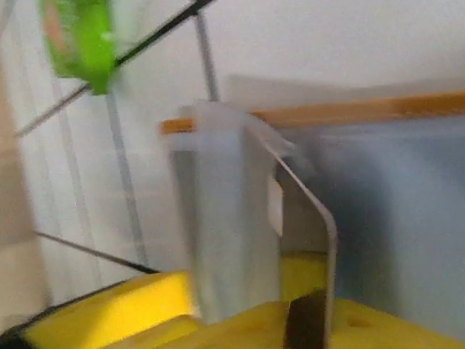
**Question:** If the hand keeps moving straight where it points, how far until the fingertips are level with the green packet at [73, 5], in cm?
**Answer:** 13.2

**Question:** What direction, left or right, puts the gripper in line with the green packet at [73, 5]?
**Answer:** left

